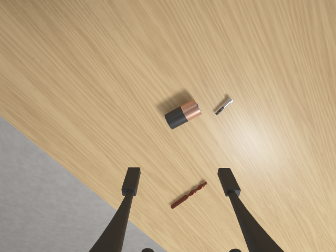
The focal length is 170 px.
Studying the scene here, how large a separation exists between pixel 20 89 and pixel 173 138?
24.4cm

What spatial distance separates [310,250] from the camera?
0.434 meters

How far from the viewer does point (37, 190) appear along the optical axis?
61.21 inches

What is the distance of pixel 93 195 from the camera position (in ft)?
5.194

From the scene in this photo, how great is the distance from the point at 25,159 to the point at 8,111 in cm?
149.9

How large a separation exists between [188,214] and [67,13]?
40.8 cm

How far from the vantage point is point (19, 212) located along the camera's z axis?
1.685 m

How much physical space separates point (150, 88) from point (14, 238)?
8.769 ft

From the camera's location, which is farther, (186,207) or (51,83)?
(186,207)

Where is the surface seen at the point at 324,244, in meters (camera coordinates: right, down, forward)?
(0.392, 0.298, 0.424)

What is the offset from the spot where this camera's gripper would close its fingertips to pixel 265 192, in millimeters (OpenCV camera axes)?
(189, 100, 210)

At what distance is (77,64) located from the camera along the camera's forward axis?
0.774 ft

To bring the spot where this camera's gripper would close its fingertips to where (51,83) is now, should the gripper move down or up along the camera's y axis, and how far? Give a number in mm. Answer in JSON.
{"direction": "up", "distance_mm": 98}

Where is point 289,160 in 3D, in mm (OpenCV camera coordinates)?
(222, 63, 309)

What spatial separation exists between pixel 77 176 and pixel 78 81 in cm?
18.5

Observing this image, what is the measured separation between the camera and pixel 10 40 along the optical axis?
0.730 ft

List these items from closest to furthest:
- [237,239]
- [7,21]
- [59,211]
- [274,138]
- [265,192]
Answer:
[7,21], [274,138], [265,192], [237,239], [59,211]

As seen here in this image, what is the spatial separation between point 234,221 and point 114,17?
0.449 meters

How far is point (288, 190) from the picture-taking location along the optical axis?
1.122 ft

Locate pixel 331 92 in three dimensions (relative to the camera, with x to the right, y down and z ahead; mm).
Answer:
(245, -51, 254)

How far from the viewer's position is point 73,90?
0.827 ft

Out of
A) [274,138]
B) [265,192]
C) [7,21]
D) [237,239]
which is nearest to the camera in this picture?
[7,21]

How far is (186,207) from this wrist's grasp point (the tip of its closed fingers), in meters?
0.269

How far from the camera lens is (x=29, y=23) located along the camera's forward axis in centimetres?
21.5

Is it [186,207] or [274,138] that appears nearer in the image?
[274,138]

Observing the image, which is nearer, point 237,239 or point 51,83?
point 51,83

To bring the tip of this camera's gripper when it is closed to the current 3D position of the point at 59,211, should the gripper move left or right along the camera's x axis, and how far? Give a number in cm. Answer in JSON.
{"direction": "left", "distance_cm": 108.5}
